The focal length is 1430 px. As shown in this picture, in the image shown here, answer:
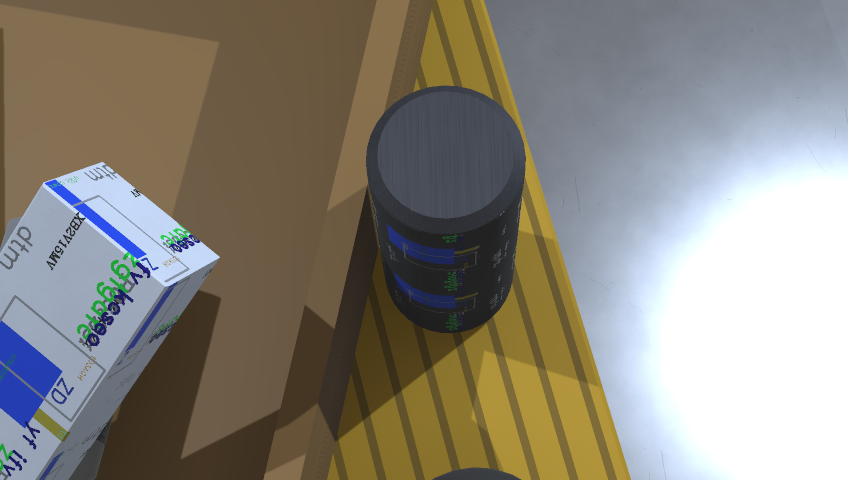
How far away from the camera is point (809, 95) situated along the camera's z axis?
1.402 metres

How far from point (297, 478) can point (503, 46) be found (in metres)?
0.977

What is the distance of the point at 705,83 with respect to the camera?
140.8 centimetres

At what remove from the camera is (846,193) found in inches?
53.87

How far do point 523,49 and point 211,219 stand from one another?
86.0 cm

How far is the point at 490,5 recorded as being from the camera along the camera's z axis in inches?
56.75

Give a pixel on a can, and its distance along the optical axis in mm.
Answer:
(447, 205), 465 mm

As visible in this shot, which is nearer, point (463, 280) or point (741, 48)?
point (463, 280)

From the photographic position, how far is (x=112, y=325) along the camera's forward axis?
436 mm

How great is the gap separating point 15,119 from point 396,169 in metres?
0.229

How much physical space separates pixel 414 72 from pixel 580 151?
0.789 meters

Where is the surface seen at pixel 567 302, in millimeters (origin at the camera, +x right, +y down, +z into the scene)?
(59, 26, 593)

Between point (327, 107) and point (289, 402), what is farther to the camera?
point (327, 107)

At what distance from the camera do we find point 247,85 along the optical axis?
0.625 metres

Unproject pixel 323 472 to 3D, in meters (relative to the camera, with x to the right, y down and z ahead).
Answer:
(-0.039, 0.090, 0.557)

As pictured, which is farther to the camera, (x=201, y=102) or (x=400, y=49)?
(x=201, y=102)

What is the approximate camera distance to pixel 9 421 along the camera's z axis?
45.5 centimetres

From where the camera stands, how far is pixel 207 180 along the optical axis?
0.611 metres
